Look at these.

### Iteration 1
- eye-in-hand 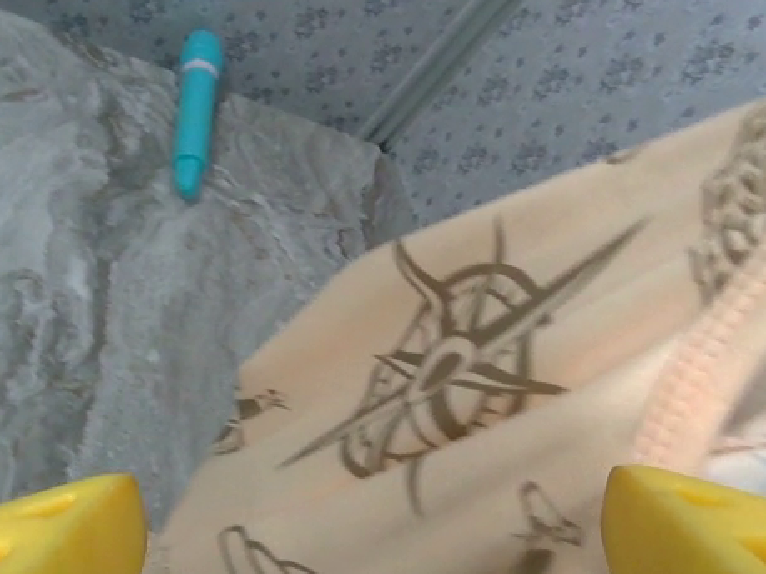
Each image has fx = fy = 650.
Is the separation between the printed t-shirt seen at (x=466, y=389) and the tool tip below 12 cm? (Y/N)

Y


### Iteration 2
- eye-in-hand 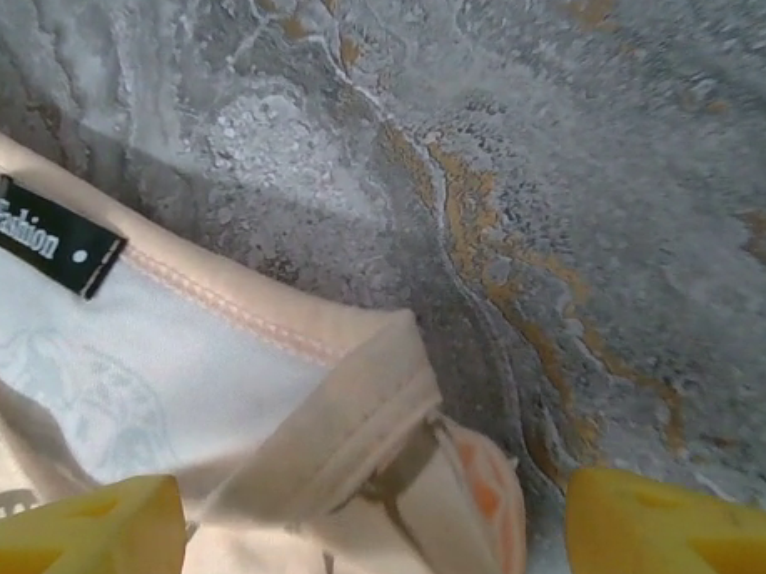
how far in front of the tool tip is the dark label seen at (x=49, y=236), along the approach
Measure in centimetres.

6.4 cm

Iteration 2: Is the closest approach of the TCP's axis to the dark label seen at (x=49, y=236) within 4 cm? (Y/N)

N

